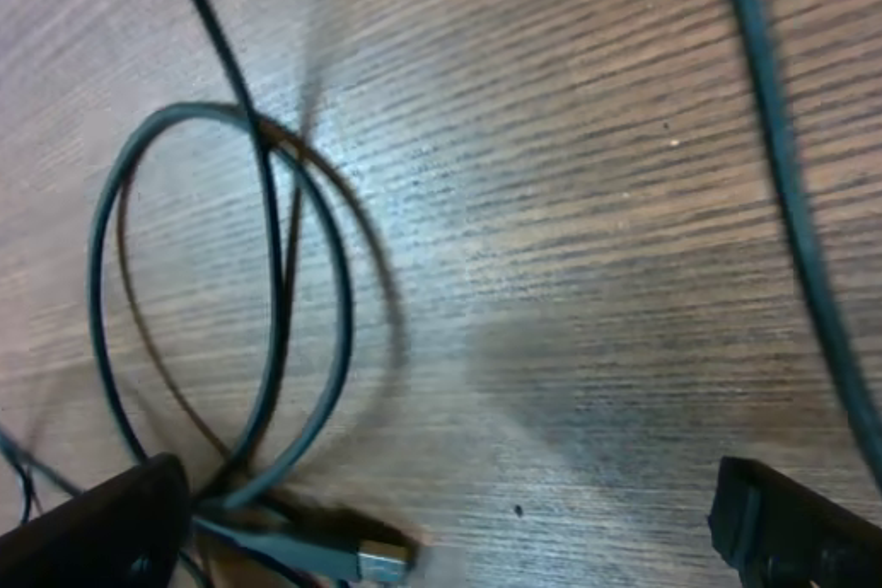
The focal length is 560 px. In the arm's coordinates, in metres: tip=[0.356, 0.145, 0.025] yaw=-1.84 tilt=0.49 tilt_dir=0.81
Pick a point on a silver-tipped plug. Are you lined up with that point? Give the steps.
Silver-tipped plug: pixel (367, 561)
Where the gripper would land: (528, 403)
Offset right in the picture ~ -0.044 m
Offset up in the picture ~ -0.056 m
Picture right, in the arm's axes = (cos(yaw), sin(yaw)) = (cos(-1.84), sin(-1.84)) = (-0.266, -0.964)
Picture up, in the arm's axes = (-sin(yaw), cos(yaw)) = (0.964, -0.266)
Move = offset right * picture right + offset up * picture up = -0.044 * (-0.266, -0.964) + (-0.056) * (0.964, -0.266) = (-0.042, 0.057) m
Goal = tip + move = (0.356, 0.145) + (-0.042, 0.057) = (0.314, 0.202) m
Length of the move = sqrt((-0.042)**2 + 0.057**2) = 0.071 m
Lined up (within 0.02 m)? 0.071 >= 0.02, so no
